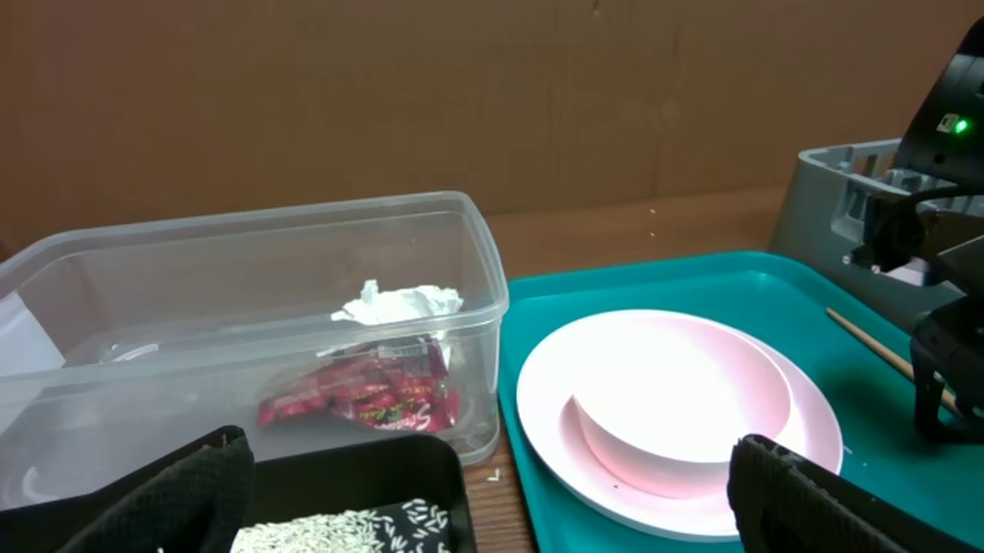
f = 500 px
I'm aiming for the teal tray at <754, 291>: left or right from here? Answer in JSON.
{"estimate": "right"}
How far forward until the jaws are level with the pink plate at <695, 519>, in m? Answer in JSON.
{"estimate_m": 0.098}
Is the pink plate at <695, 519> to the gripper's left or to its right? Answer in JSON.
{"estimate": "right"}
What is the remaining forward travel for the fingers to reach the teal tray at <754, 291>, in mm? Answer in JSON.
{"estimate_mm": 327}
